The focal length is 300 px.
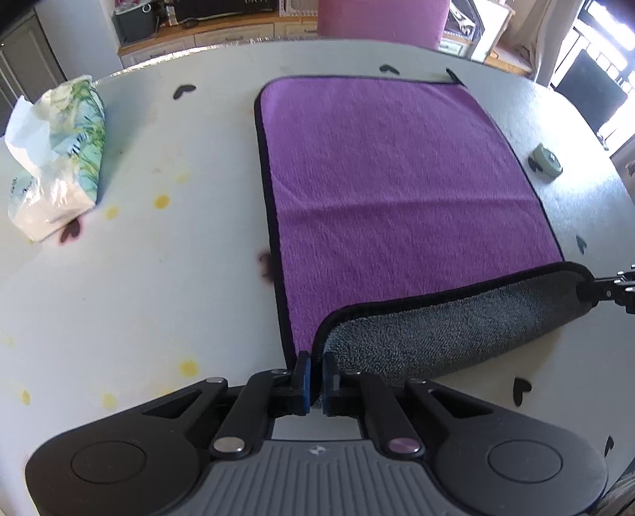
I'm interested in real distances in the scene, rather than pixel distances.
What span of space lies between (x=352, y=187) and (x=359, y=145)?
1.97 inches

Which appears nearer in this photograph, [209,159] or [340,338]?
[340,338]

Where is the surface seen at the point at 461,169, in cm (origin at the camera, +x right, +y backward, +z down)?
(14.1, -24.6, -11.6)

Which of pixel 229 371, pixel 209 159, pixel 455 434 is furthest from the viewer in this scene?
pixel 209 159

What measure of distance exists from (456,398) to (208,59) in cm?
42.9

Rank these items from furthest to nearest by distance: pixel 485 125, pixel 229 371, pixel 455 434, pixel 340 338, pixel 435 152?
pixel 485 125 > pixel 435 152 > pixel 229 371 > pixel 340 338 > pixel 455 434

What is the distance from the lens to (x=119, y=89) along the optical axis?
10.09 inches

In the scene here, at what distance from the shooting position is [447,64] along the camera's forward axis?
1.068 ft

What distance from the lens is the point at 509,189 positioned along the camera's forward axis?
0.248 m

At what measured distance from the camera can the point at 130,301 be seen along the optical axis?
187mm

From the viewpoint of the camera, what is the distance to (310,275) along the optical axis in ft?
0.659

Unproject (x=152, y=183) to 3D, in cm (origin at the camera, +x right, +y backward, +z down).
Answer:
(-14.2, -21.7, -9.1)

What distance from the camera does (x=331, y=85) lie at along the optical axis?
26.5 centimetres

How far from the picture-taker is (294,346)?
18.7 cm

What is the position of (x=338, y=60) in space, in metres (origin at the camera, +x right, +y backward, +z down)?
(0.028, -0.293, -0.291)

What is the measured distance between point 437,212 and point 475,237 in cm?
4.0

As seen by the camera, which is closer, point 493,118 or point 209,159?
point 209,159

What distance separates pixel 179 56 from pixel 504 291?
1.544 ft

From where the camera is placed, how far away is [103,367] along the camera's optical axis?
171 millimetres

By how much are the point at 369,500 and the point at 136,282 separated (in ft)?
0.692

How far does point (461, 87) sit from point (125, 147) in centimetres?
41.0

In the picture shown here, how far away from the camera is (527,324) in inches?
7.14

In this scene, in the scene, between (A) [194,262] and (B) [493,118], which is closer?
(A) [194,262]
